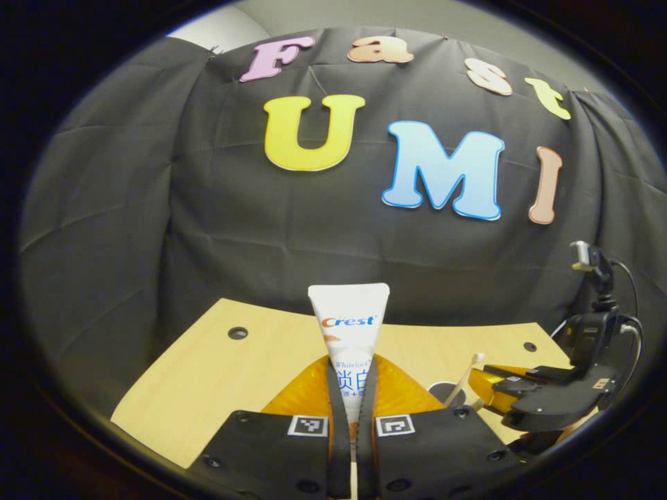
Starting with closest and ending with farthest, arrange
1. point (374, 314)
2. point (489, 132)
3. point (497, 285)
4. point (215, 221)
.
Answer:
point (374, 314)
point (489, 132)
point (497, 285)
point (215, 221)

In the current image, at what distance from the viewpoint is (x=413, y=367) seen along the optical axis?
1.507ft

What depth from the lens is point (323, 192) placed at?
69.1 cm

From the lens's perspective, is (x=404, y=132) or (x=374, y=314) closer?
(x=374, y=314)

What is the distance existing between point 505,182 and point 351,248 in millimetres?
606

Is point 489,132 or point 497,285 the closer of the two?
point 489,132

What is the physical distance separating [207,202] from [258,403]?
80.1 centimetres

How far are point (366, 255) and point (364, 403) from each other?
652mm

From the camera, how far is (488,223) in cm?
61.0

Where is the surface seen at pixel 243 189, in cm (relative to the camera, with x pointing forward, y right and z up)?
(73.4, -32.8, 24.7)

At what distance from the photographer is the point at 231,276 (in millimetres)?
840

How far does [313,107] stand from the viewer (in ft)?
2.04

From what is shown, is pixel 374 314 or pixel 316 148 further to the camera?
pixel 316 148

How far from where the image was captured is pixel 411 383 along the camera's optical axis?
0.298ft

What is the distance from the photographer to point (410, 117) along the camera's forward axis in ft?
1.87

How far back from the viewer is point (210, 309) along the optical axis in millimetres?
602

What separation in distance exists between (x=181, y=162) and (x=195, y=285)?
650 mm

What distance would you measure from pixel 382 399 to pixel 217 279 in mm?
940

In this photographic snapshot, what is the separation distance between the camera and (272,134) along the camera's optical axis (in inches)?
26.32

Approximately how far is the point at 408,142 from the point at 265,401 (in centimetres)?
86.2

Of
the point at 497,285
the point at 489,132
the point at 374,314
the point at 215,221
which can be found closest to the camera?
the point at 374,314

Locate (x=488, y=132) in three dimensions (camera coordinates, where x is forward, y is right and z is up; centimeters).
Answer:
(52.2, 51.7, 46.7)

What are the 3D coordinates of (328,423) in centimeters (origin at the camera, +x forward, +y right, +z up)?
(6.1, -0.4, -7.6)
